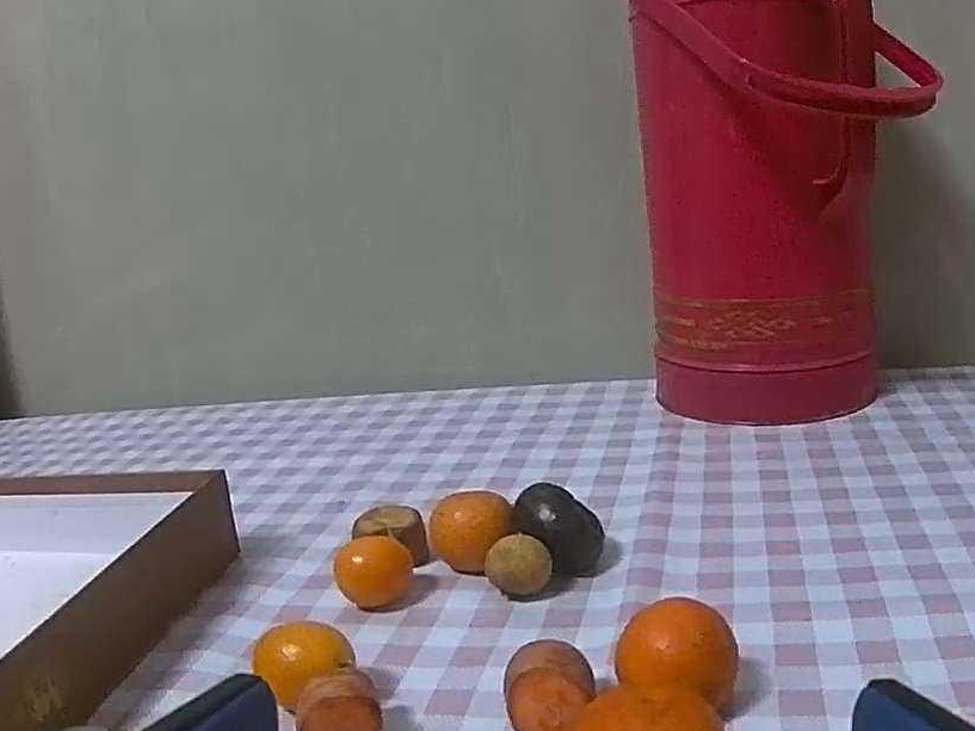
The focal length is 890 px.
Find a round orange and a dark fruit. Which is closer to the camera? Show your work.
Round orange: at (672, 642), depth ≈ 25.7 cm
Dark fruit: at (553, 512), depth ≈ 36.5 cm
Comparison: 25.7 < 36.5
Closer: round orange
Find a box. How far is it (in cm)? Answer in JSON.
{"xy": [8, 599], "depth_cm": 38.5}
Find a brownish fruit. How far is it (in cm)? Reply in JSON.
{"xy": [340, 722], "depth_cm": 25.7}
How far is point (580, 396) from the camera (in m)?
0.631
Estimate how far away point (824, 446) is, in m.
0.491
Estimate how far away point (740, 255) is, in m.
0.510
